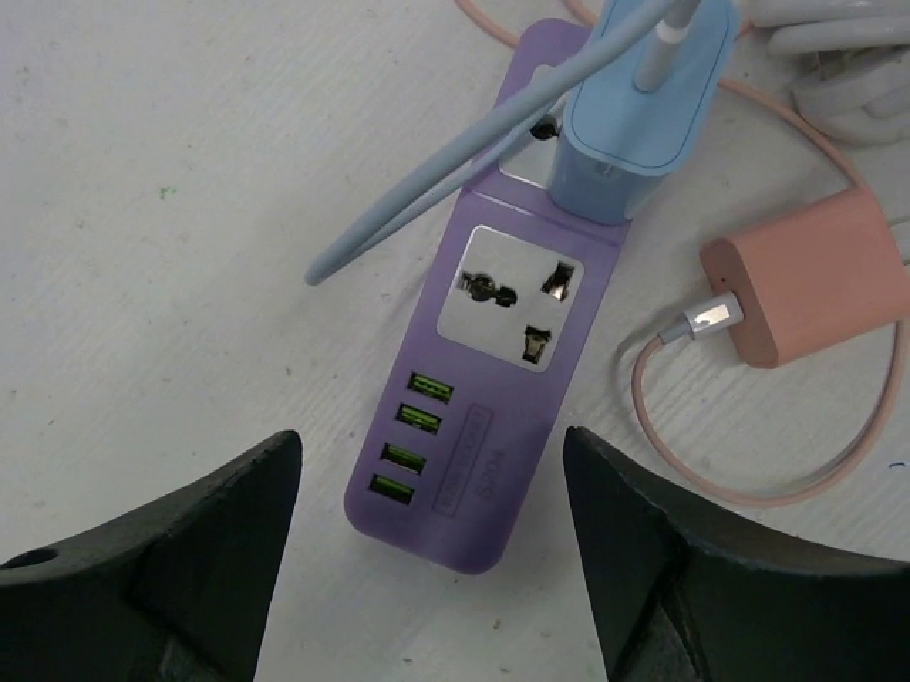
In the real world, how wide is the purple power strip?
4.7cm
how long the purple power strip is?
10.6cm
